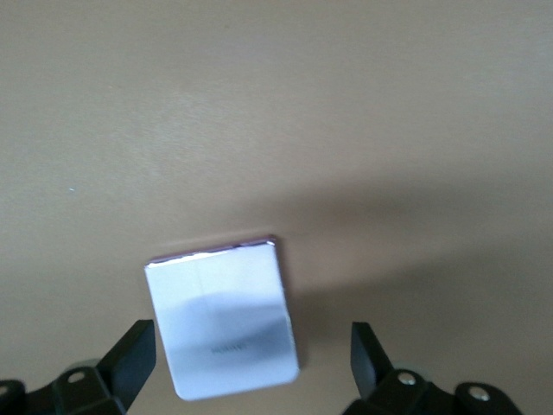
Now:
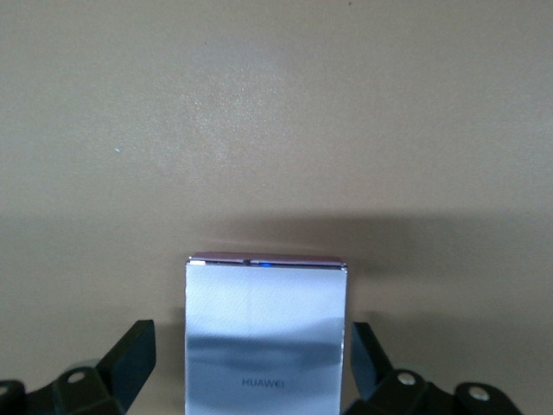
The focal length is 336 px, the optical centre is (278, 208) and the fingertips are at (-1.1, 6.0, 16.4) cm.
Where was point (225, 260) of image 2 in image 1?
[173, 257]
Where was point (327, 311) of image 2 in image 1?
[265, 280]
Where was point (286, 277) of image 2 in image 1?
[225, 260]
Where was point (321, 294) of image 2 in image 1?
[257, 267]
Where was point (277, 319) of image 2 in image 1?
[227, 295]
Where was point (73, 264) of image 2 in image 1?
[60, 290]
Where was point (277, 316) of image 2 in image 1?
[226, 293]
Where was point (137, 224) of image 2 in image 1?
[103, 245]
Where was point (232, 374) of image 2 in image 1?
[202, 347]
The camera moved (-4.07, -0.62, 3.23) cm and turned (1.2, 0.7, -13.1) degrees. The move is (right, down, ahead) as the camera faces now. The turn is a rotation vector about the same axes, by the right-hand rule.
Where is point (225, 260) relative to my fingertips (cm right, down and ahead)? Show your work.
Match in image 1: (173, 257)
Lens distortion: small
Without the rotation = (173, 257) rotated by (-1.2, -0.7, 13.1) degrees = (159, 239)
Disparity in x = 159 − 225 = -66 px
Pixels from centre = 159 − 278 = -119 px
Depth = (focal length × move right − pixels from centre × move ahead) ÷ disparity = (336 × (-4.07) − (-119) × 3.23) ÷ (-66) = (-1367.52 − (-384.37)) ÷ (-66) = -983.15 ÷ (-66) = 14.9 cm
Right of the camera = (x − centre x) × depth ÷ focal length = (225 − 278) × 14.9 ÷ 336 = -2.4 cm
Down from the camera = (y − centre y) × depth ÷ focal length = (260 − 208) × 14.9 ÷ 336 = 2.3 cm
From the fingertips = (right, down, depth) − fingertips = (-2.4, 2.3, 14.9) − (-1.1, 6.0, 16.4) = (-1.3, -3.7, -1.5) cm
Would closing now pinch that exact spot? no
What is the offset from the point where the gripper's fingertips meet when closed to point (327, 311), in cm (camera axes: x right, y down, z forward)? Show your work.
Match in image 1: (265, 280)
Lens distortion: small
Without the rotation = (265, 280) rotated by (-1.2, -0.7, 13.1) degrees = (244, 282)
Disparity in x = 244 − 327 = -83 px
Pixels from centre = 244 − 278 = -34 px
Depth = (focal length × move right − pixels from centre × move ahead) ÷ disparity = (336 × (-4.07) − (-34) × 3.23) ÷ (-83) = (-1367.52 − (-109.82)) ÷ (-83) = -1257.7 ÷ (-83) = 15.2 cm
Right of the camera = (x − centre x) × depth ÷ focal length = (327 − 278) × 15.2 ÷ 336 = 2.2 cm
Down from the camera = (y − centre y) × depth ÷ focal length = (311 − 208) × 15.2 ÷ 336 = 4.7 cm
From the fingertips = (right, down, depth) − fingertips = (2.2, 4.7, 15.2) − (-1.1, 6.0, 16.4) = (3.3, -1.3, -1.2) cm
Would closing now pinch that exact spot? maybe
